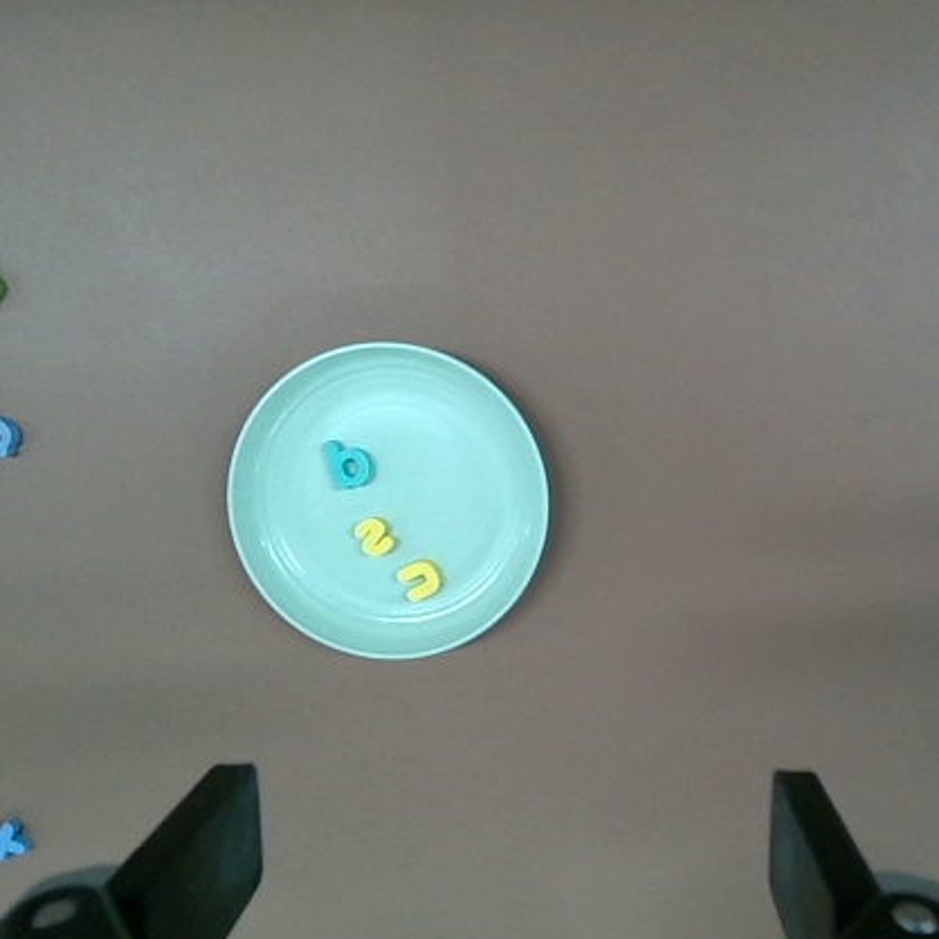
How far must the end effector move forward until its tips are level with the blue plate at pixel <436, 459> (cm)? approx. 39.3 cm
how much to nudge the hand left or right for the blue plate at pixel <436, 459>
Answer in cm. left 7.7 cm
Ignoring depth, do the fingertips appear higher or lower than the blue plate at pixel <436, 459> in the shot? lower
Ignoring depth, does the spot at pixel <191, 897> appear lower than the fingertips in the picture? yes
